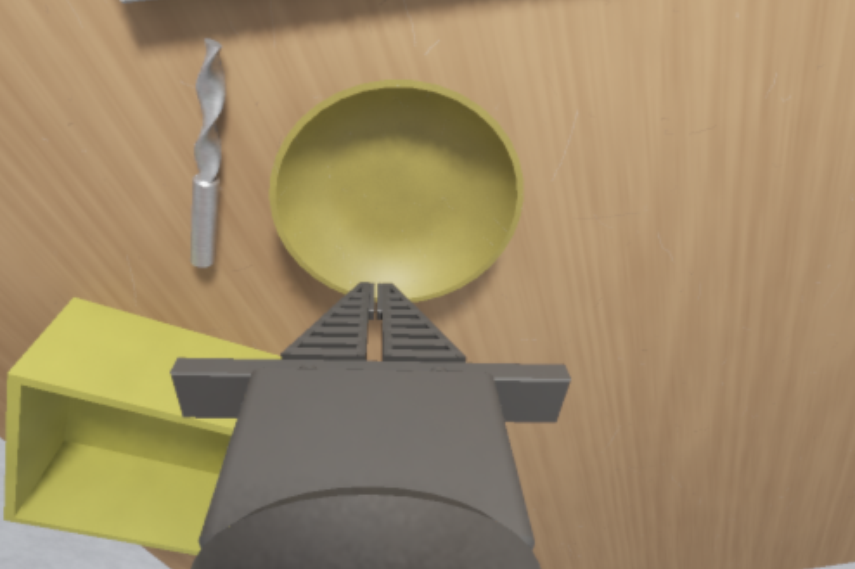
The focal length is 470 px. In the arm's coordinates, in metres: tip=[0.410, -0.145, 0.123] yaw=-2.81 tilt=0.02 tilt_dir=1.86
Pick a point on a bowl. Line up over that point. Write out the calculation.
Bowl: pixel (397, 189)
Where the gripper would land: (379, 188)
Error right in the picture: about 0.009 m
Error up in the picture: about 0.000 m
Picture right, in the arm's axes = (cos(yaw), sin(yaw)) = (cos(-2.81), sin(-2.81)) = (-0.946, -0.326)
Picture up, in the arm's axes = (-sin(yaw), cos(yaw)) = (0.326, -0.946)
Move = error right * picture right + error up * picture up = 0.009 * (-0.946, -0.326) + 0.000 * (0.326, -0.946) = (-0.009, -0.003) m
Goal = tip + move = (0.410, -0.145) + (-0.009, -0.003) = (0.401, -0.148) m
Length of the move = sqrt((-0.009)^2 + (-0.003)^2) = 0.009 m
Already lined up (within 0.02 m)? 0.009 < 0.02, so yes
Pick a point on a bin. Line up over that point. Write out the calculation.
Bin: pixel (111, 447)
Where the gripper would land: (379, 188)
Error right in the picture: about -0.191 m
Error up in the picture: about -0.223 m
Picture right, in the arm's axes = (cos(yaw), sin(yaw)) = (cos(-2.81), sin(-2.81)) = (-0.946, -0.326)
Picture up, in the arm's axes = (-sin(yaw), cos(yaw)) = (0.326, -0.946)
Move = error right * picture right + error up * picture up = -0.191 * (-0.946, -0.326) + (-0.223) * (0.326, -0.946) = (0.108, 0.273) m
Goal = tip + move = (0.410, -0.145) + (0.108, 0.273) = (0.518, 0.128) m
Length of the move = sqrt(0.108^2 + 0.273^2) = 0.294 m
Already lined up (within 0.02 m)? 0.294 >= 0.02, so no
